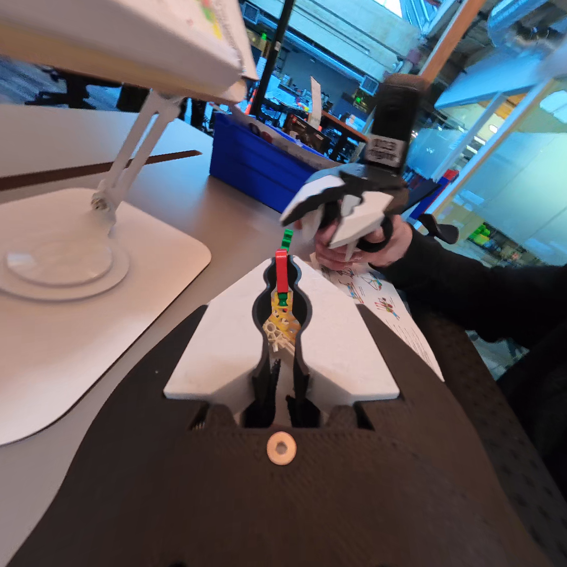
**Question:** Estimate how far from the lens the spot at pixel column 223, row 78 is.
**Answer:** 168mm

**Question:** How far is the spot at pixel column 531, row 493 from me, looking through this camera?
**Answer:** 206mm

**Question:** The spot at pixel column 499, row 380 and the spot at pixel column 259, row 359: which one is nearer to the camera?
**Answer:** The spot at pixel column 259, row 359

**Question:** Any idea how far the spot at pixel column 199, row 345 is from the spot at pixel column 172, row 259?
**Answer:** 199mm

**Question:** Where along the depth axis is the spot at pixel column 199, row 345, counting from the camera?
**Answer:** 77mm

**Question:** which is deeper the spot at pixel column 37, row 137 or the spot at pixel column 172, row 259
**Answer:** The spot at pixel column 37, row 137

